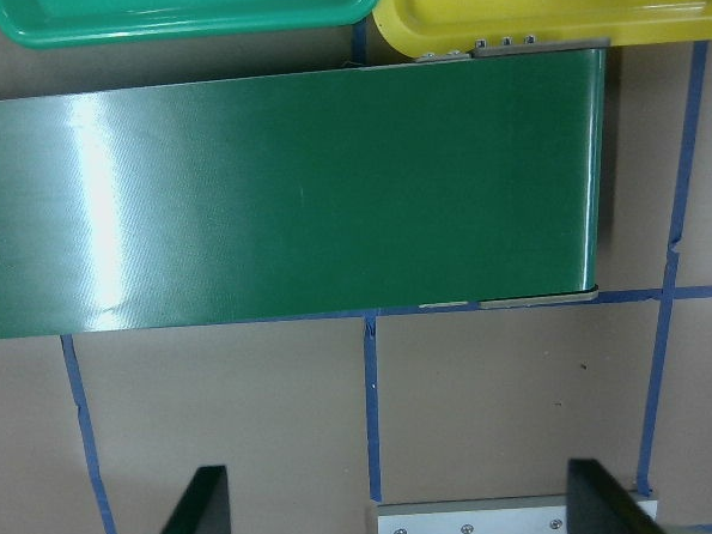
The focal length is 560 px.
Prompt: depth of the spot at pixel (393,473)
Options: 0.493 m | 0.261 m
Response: 0.493 m

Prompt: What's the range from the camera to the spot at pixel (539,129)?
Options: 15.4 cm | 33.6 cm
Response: 33.6 cm

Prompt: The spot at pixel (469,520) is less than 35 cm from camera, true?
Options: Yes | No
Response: No

